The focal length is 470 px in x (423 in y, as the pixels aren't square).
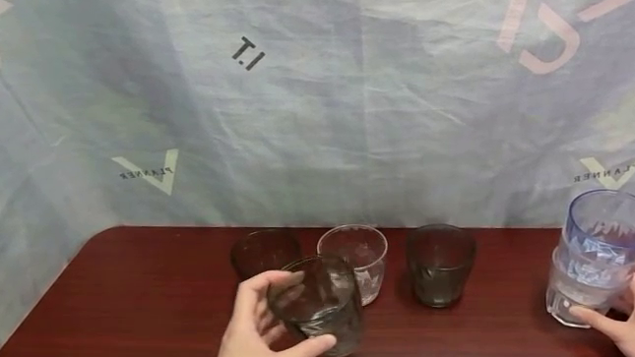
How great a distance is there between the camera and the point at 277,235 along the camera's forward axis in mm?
591

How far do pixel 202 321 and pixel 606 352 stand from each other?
1.630 ft

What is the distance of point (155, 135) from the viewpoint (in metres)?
0.633

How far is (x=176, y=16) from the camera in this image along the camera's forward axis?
495 mm

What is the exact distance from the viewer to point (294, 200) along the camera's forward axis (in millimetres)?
669

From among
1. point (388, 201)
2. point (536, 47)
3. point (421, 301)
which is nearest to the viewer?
point (536, 47)

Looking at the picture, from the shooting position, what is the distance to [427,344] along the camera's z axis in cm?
52.2

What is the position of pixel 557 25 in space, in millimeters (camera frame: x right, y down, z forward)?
(235, -167, 440)

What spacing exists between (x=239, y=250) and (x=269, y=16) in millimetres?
297

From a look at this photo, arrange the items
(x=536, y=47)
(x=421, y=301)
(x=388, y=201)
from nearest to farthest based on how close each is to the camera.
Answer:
(x=536, y=47) < (x=421, y=301) < (x=388, y=201)

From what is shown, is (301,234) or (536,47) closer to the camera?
(536,47)

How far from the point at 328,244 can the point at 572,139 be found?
0.339 meters

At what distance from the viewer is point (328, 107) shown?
543 mm

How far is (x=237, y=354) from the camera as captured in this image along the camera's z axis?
0.383m

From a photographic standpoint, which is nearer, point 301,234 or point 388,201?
point 301,234

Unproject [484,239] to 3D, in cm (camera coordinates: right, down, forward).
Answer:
(24.4, 10.0, 65.7)

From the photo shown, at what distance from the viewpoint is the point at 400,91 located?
1.680 ft

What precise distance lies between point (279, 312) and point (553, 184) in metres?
0.416

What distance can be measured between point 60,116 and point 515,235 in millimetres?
640

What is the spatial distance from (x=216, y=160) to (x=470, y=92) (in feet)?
1.107

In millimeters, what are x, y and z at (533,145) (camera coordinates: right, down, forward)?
(269, -46, 560)

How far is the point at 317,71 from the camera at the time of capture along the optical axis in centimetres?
51.6
